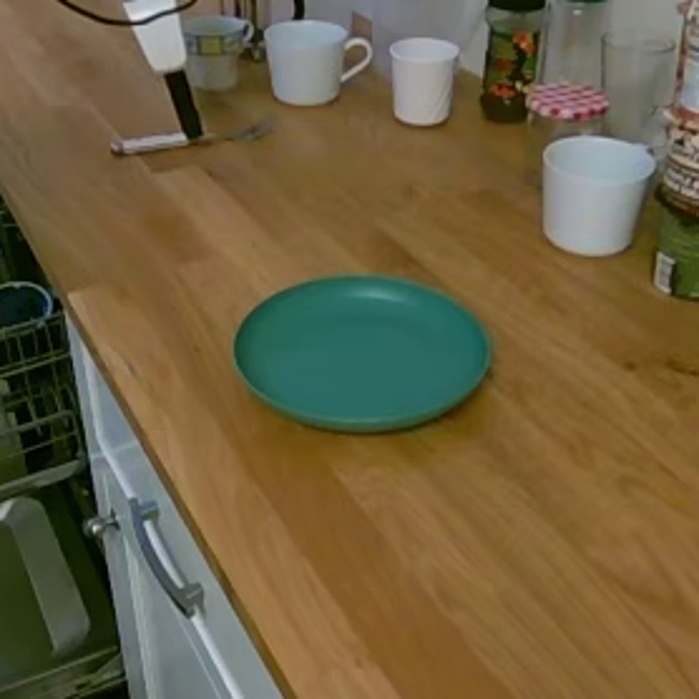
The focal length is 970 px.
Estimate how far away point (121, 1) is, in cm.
92.6
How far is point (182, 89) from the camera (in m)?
1.009
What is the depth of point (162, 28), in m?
0.930
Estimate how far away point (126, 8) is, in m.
0.922
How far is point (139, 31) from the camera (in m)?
0.928
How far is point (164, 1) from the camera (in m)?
0.922
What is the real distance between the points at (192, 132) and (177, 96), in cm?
4.7
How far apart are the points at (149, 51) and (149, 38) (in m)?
0.012
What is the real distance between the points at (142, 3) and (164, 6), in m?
0.021
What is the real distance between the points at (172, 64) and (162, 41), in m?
0.024
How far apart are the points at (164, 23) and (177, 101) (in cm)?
10.6
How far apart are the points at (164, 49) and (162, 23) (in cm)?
2.4
